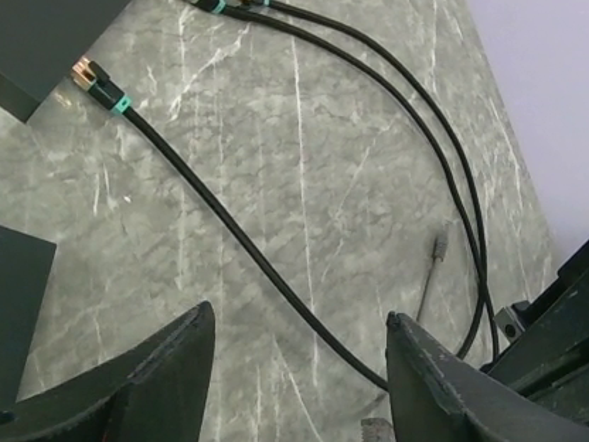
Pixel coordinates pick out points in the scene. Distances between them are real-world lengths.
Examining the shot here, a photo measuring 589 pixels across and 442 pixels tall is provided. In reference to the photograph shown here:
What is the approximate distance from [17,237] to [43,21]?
116 mm

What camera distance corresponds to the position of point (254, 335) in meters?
0.353

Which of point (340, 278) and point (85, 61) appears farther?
point (340, 278)

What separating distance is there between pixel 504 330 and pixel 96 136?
0.241 m

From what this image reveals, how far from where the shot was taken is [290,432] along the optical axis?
0.349 m

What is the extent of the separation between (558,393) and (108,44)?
310 mm

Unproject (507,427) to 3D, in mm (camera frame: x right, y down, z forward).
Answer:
(29, 28, 72)

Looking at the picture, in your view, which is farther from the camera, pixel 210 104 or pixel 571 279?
pixel 210 104

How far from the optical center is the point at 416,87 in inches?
22.91

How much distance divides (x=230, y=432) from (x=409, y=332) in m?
0.230

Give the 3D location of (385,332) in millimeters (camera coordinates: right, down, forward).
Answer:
(74, 90, 441)

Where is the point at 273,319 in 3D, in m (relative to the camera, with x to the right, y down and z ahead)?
(-0.013, 0.066, 0.369)

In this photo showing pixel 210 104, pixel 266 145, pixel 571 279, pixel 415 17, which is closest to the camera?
pixel 571 279

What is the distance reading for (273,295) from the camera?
14.78 inches

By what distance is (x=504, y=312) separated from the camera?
0.772ft

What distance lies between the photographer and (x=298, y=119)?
0.446 meters

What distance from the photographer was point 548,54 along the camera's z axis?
71.9 cm

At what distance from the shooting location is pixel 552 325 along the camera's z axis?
177 millimetres

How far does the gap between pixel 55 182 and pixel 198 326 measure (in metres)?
0.201

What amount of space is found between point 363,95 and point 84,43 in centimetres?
27.7

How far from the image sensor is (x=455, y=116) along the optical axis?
0.635 m

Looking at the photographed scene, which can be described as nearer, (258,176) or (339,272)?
(258,176)

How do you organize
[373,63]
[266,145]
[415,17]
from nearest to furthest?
[266,145] < [373,63] < [415,17]
